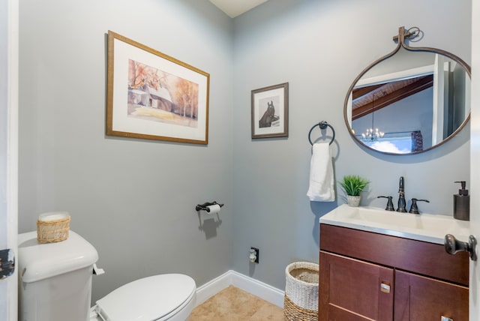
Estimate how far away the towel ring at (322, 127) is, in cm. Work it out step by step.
Edge pixels: (308, 133), (335, 133)
Actual size: about 20.3 cm
Size in the image = 335 - 308 = 27 px
Focal length: about 230 px
Depth = focal length * actual size / size in the image = 230 * 20.3 / 27 = 172.9 cm
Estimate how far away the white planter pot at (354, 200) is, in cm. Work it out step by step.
Edge pixels: (346, 197), (361, 197)
Actual size: about 9.8 cm
Size in the image = 361 - 346 = 15 px
Depth = focal length * actual size / size in the image = 230 * 9.8 / 15 = 150.3 cm
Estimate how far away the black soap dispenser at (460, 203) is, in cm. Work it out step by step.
Edge pixels: (461, 180), (461, 220)
Actual size: about 20.6 cm
Size in the image = 220 - 180 = 40 px
Depth = focal length * actual size / size in the image = 230 * 20.6 / 40 = 118.5 cm
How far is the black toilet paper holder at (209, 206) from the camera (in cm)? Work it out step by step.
Edge pixels: (195, 208), (223, 205)
Actual size: about 23.3 cm
Size in the image = sqrt((223 - 195)^2 + (208 - 205)^2) = 28 px
Depth = focal length * actual size / size in the image = 230 * 23.3 / 28 = 191.4 cm
